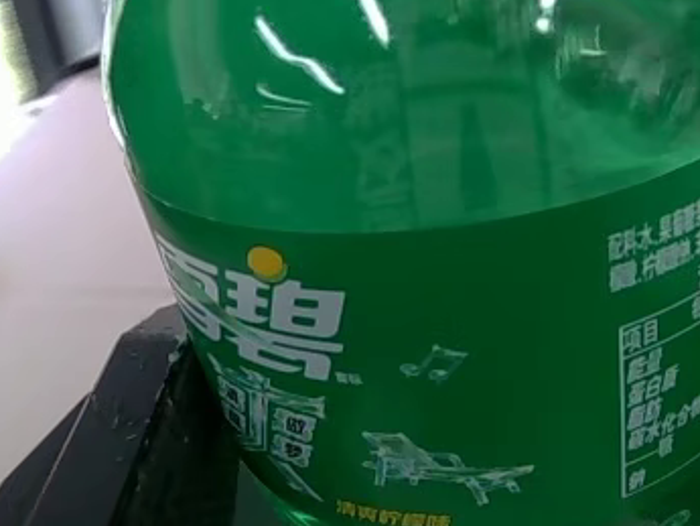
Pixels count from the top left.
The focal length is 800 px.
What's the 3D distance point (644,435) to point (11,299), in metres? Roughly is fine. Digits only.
0.38
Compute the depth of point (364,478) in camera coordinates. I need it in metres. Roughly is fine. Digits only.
0.07
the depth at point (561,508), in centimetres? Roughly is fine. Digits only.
7
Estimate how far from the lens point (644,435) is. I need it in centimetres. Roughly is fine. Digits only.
6
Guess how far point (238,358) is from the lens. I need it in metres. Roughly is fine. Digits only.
0.07
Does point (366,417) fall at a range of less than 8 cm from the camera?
yes
